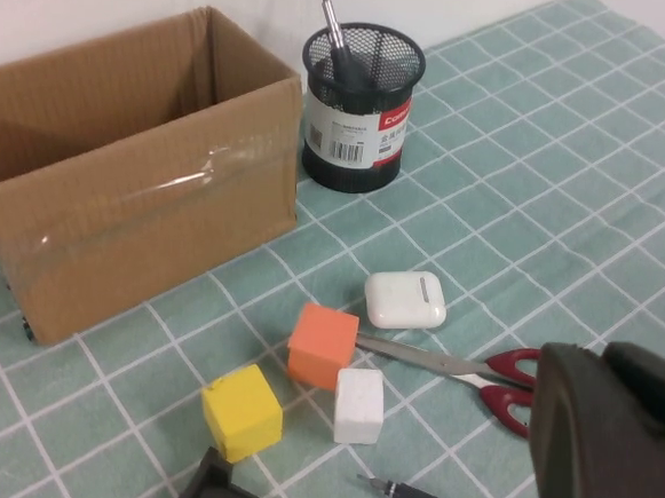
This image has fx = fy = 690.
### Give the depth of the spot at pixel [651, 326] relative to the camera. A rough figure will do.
49 centimetres

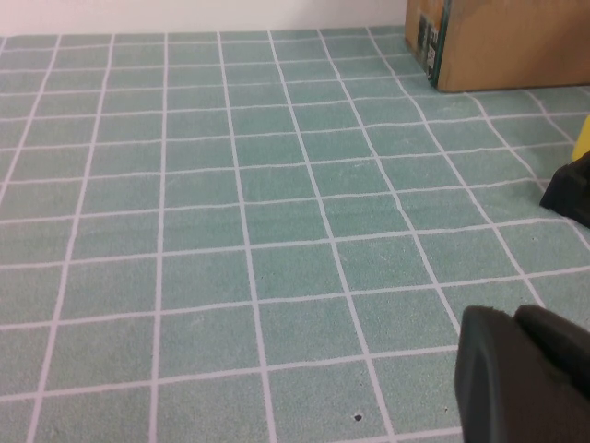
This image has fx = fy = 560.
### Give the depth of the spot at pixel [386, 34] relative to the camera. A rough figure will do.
56 centimetres

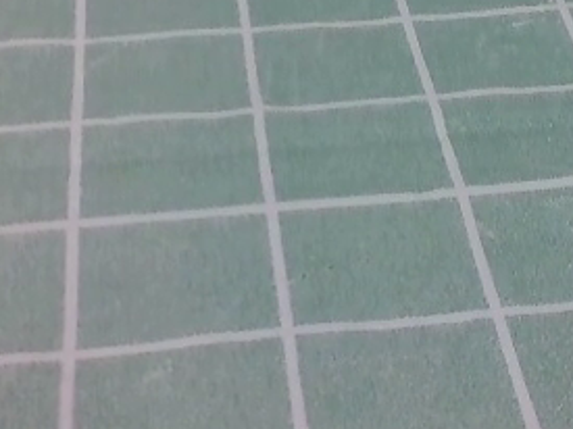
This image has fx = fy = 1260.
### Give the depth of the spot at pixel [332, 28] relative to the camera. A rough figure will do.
39 centimetres

